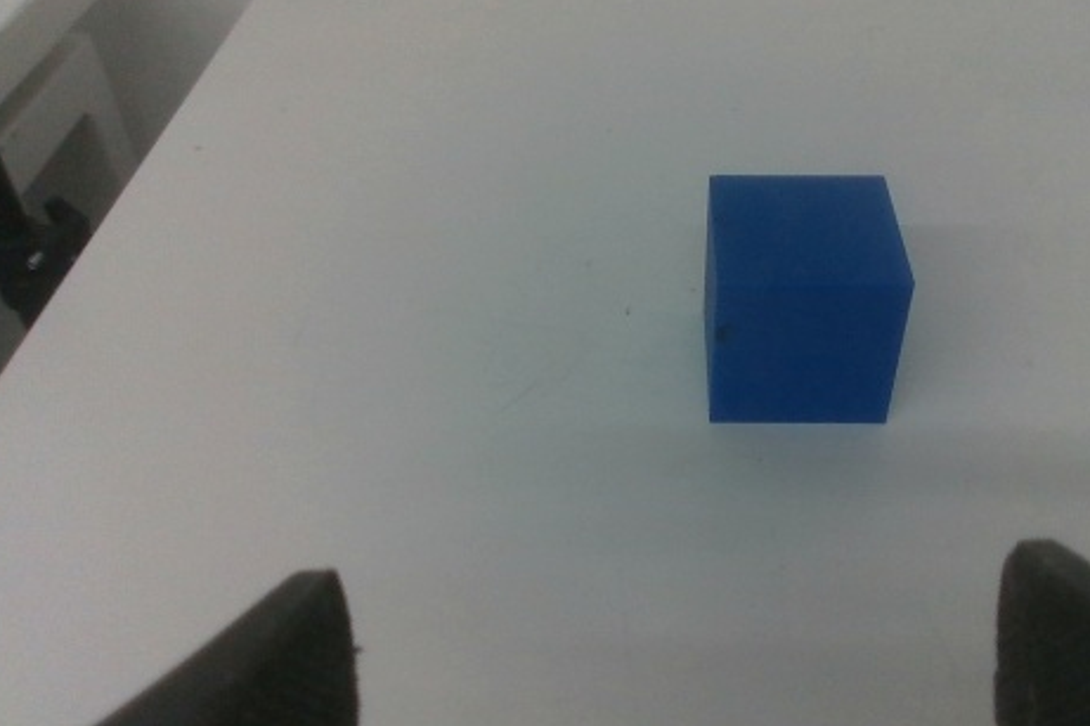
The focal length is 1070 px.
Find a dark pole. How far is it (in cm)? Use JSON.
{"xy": [27, 249], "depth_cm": 45.0}
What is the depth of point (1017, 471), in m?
0.276
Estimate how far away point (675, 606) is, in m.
0.247
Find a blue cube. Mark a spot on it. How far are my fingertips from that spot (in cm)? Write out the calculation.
Where the fingertips would meet: pixel (695, 622), depth ≈ 11.9 cm
Blue cube: pixel (809, 275), depth ≈ 25.7 cm
Ahead = object depth - fingertip depth = 25.7 - 11.9 = 13.8 cm
Right of the fingertips ≈ 3.2 cm
Down from the fingertips ≈ -5.0 cm
Distance = √(ahead² + right² + down²) = √(13.8² + 3.2² + (-5.0)²) = 15.0 cm
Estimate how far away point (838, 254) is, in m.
0.263
